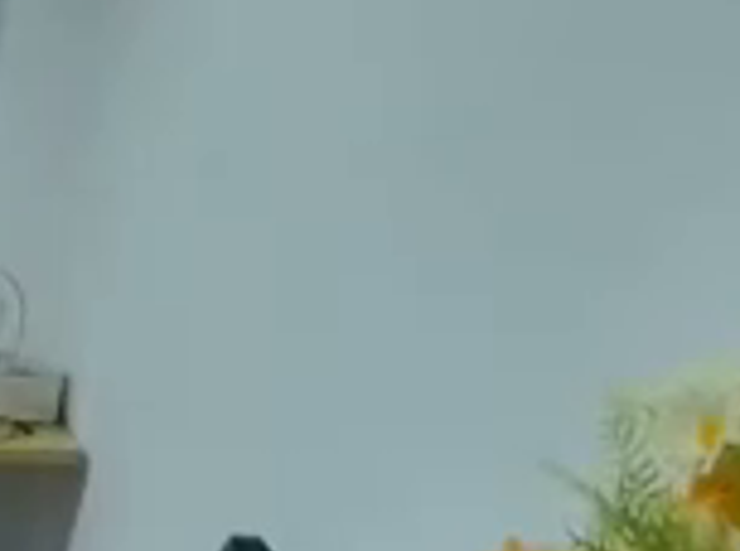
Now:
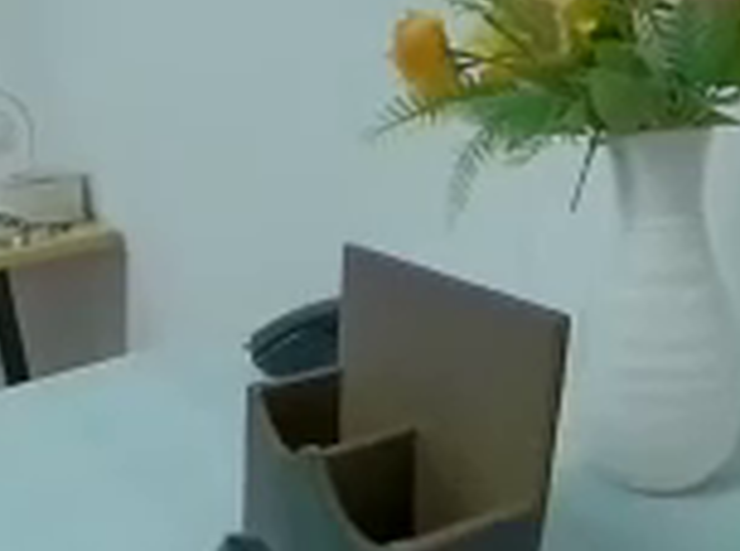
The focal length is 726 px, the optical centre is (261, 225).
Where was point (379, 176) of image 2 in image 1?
[384, 537]
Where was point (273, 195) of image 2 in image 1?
[255, 501]
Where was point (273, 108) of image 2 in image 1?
[278, 406]
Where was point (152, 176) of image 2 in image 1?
[132, 417]
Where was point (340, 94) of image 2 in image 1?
[360, 423]
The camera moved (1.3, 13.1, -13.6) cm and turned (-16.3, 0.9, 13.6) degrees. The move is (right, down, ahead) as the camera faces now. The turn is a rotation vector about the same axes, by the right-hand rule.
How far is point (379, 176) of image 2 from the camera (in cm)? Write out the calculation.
Same point in image 1: (384, 537)
Lens distortion: too large to triangulate
Estimated depth ≈ 88.2 cm
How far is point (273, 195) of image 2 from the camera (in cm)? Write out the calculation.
Same point in image 1: (255, 501)
Lens distortion: too large to triangulate
Estimated depth ≈ 112.4 cm
